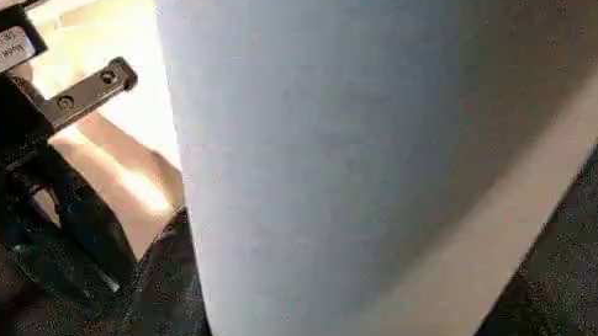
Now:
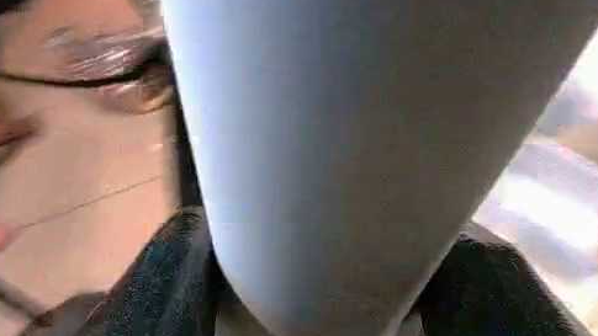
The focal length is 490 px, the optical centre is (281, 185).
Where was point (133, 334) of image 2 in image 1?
on the gripper
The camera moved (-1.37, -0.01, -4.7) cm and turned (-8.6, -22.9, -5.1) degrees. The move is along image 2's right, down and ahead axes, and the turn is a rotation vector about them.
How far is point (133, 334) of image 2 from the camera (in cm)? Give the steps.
Same point in image 1: it moves with the camera, so can't triangulate
Depth by eye ~ 6.4 cm
